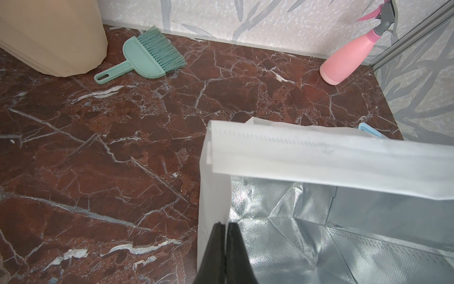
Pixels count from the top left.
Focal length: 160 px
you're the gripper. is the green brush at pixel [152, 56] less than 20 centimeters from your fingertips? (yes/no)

No

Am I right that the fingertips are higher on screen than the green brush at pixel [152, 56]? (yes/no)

No

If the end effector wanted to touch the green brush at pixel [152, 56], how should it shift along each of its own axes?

Left 18.0 centimeters / up 8.5 centimeters / forward 37.1 centimeters

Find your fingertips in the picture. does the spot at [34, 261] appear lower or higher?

Lower

